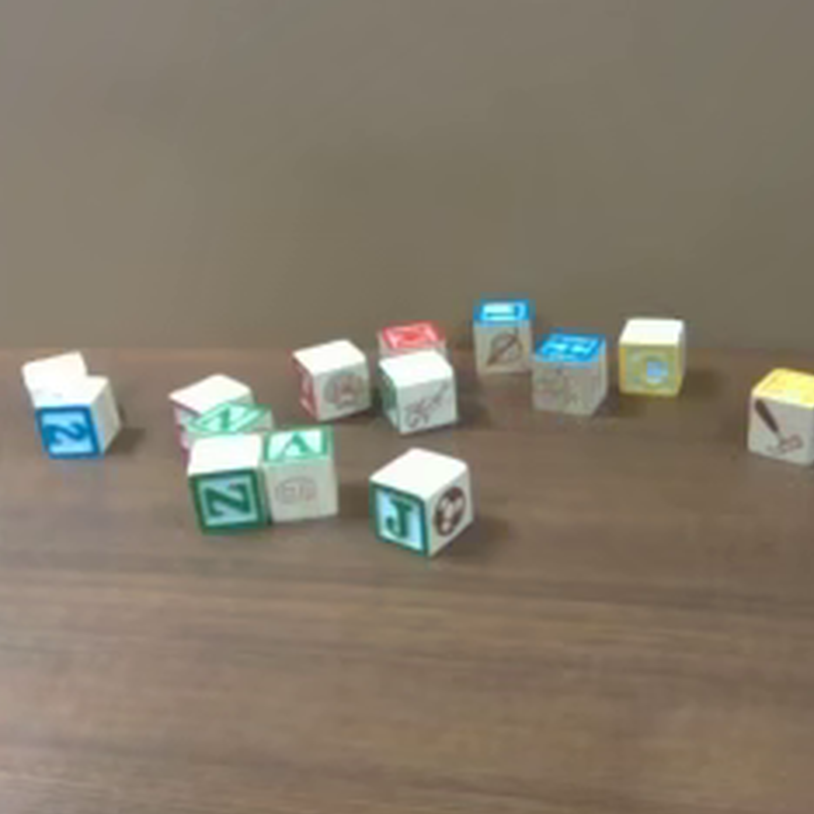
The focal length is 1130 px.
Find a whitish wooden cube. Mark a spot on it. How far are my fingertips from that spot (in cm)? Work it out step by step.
Where the fingertips would meet: at (439, 800), depth ≈ 9.5 cm
Whitish wooden cube: at (419, 492), depth ≈ 45.5 cm
Ahead = object depth - fingertip depth = 45.5 - 9.5 = 36.0 cm
Right of the fingertips ≈ -0.9 cm
Down from the fingertips ≈ 0.8 cm
Distance = √(ahead² + right² + down²) = √(36.0² + (-0.9)² + 0.8²) = 36.0 cm
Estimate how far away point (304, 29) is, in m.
0.592
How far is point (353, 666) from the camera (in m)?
0.404
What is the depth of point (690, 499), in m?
0.487
